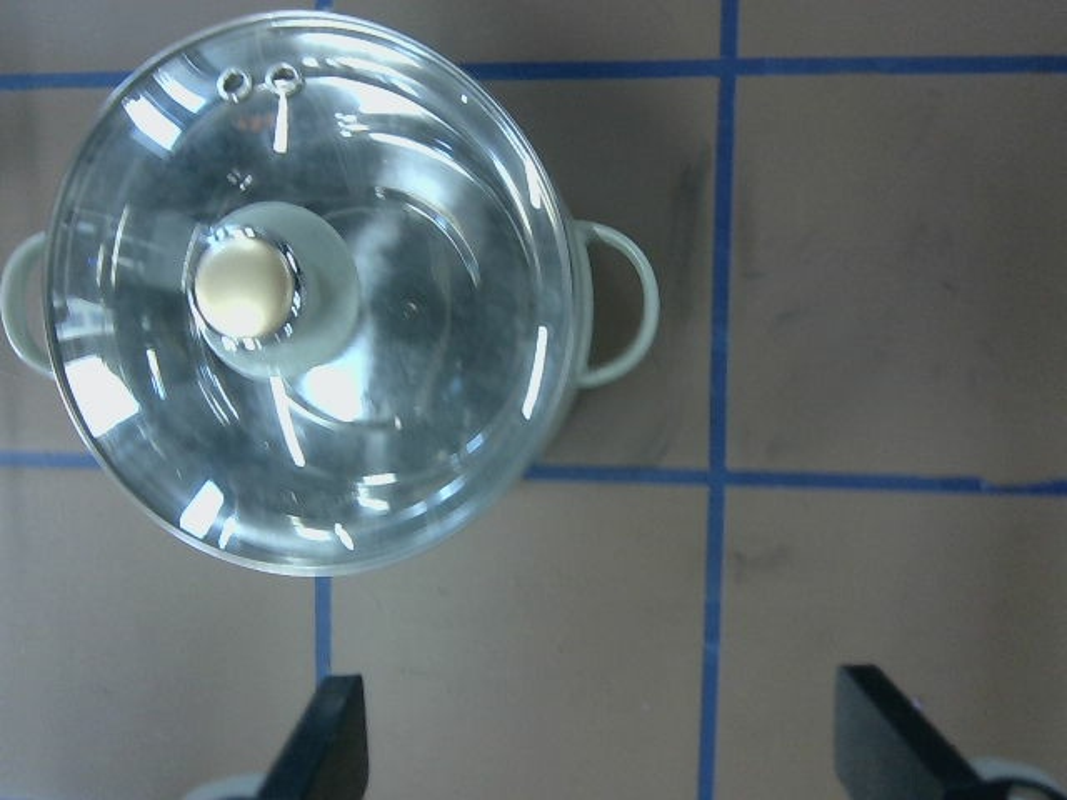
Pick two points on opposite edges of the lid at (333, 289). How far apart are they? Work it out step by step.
Real span ~ 24.5 cm
Edge pixels: (51, 325), (569, 260)
Apparent span = sqrt((569 - 51)**2 + (325 - 260)**2) = 522 px
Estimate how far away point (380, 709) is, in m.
0.498
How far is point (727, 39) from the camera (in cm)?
44.7
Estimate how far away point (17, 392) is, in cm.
49.7
